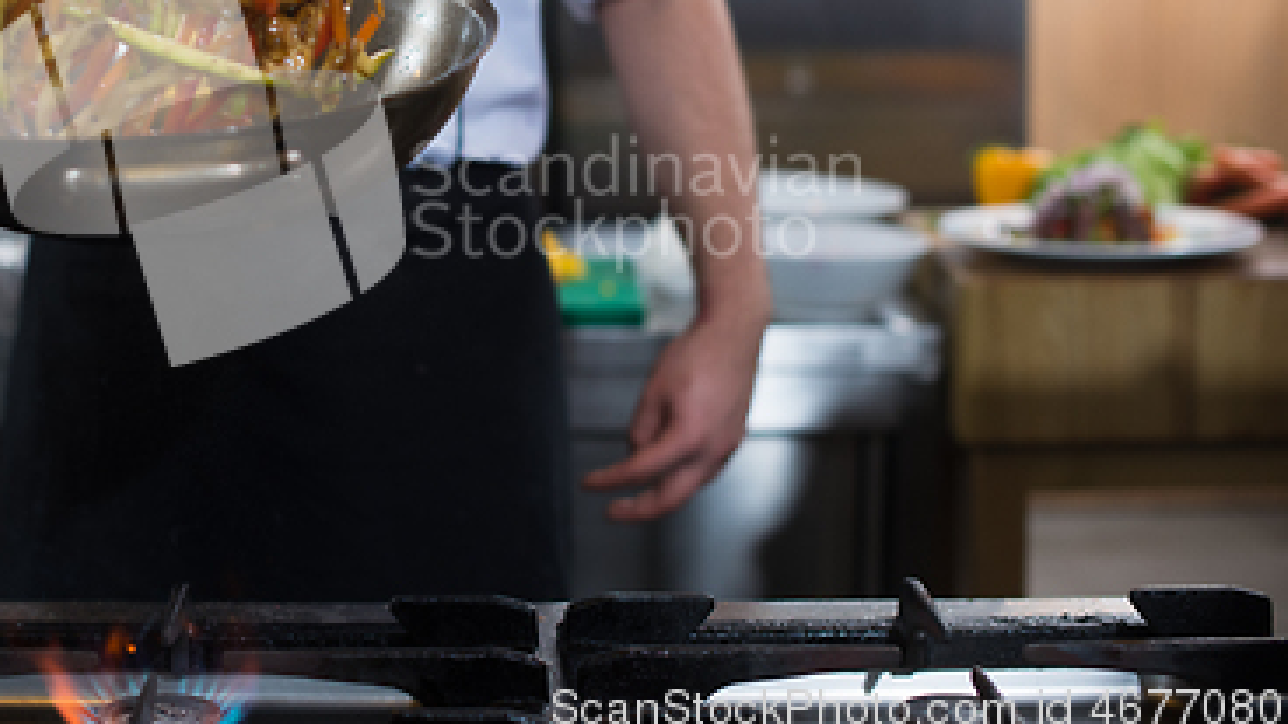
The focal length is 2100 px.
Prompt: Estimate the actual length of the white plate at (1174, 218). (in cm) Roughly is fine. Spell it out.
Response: Twenty-nine centimetres

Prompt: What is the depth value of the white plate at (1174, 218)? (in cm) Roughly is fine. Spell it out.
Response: One hundred ninety-seven centimetres

